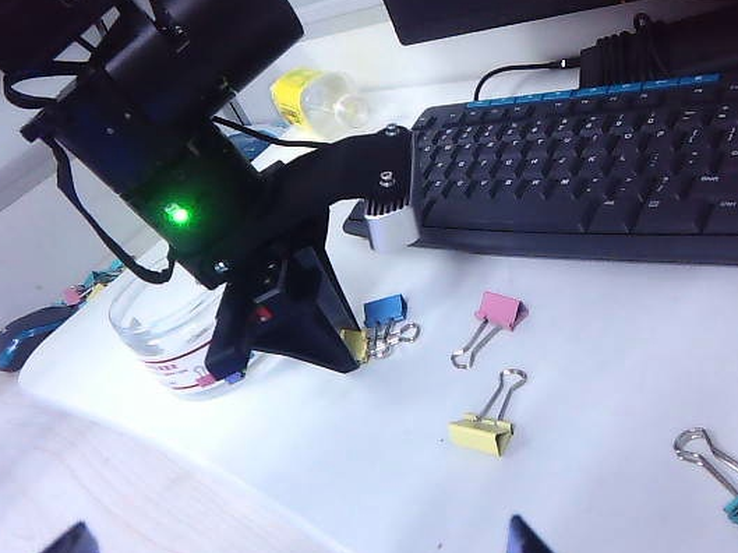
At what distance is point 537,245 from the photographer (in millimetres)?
368

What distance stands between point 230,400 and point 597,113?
0.299 metres

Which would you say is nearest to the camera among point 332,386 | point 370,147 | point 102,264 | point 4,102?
point 370,147

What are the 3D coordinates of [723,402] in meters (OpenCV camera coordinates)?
(0.143, 0.051, 0.258)

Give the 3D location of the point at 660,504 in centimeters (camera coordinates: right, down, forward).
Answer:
(10.9, 8.5, 23.8)

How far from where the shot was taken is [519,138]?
1.431 feet

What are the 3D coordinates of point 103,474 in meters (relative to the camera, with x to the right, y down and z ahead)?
(-0.207, 0.154, 0.496)

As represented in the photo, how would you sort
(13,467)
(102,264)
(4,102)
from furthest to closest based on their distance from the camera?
(102,264), (4,102), (13,467)

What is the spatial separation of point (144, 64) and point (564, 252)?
0.771 feet

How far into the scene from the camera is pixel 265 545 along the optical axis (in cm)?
37.8

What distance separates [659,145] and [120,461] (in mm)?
444

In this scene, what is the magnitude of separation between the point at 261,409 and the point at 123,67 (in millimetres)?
211

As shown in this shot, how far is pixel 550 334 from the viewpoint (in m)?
0.327

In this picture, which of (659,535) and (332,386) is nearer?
(659,535)

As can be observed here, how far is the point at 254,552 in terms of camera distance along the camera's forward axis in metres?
0.377

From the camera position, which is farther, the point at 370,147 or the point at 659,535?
the point at 370,147

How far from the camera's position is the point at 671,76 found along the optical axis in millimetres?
418

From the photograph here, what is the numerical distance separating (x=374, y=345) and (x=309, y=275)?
0.278 ft

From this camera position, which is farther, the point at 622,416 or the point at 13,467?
the point at 13,467

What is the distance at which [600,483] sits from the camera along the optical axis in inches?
10.01

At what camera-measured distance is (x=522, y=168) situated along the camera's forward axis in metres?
0.416

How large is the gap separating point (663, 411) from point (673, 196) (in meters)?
0.122

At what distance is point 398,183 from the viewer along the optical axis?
279mm
